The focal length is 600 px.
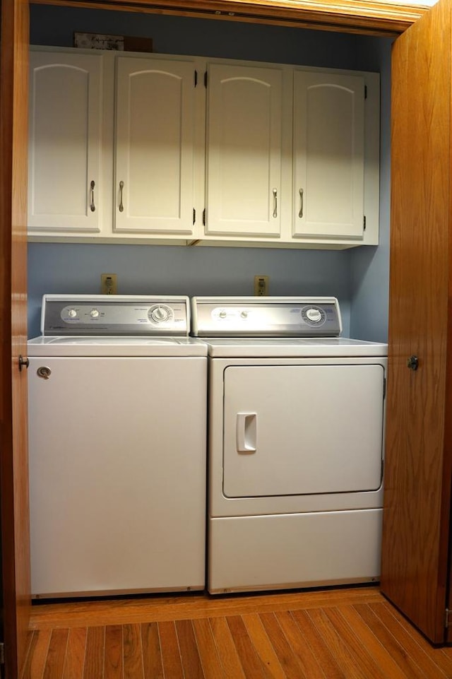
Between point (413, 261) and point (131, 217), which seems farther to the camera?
point (131, 217)

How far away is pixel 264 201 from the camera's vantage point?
8.59 feet

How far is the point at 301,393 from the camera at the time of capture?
7.55ft

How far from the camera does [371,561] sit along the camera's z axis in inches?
93.6

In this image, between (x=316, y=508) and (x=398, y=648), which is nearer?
(x=398, y=648)

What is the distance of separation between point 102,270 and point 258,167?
86cm

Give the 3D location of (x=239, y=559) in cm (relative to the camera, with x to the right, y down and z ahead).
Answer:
(5, 84, 227)

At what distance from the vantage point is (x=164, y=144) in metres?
2.51

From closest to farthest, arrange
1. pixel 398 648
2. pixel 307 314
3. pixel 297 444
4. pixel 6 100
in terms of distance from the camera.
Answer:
pixel 6 100, pixel 398 648, pixel 297 444, pixel 307 314

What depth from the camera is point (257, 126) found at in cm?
259

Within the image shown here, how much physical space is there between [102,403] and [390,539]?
3.97 feet

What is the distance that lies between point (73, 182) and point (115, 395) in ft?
3.01

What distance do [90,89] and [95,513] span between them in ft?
5.54

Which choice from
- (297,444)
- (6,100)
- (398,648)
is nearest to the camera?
(6,100)

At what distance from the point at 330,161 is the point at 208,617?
1949mm

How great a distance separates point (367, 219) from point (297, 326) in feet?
1.93

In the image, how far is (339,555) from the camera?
2.35 m

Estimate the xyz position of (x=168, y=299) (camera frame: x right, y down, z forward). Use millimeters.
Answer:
(-266, -186, 2750)

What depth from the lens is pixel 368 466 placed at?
237 cm

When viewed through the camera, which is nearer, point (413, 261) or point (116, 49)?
point (413, 261)

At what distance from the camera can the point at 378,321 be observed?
2.77 metres

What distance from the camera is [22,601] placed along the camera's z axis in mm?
1810

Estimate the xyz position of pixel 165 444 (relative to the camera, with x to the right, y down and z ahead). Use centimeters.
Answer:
(-23, 39, 223)
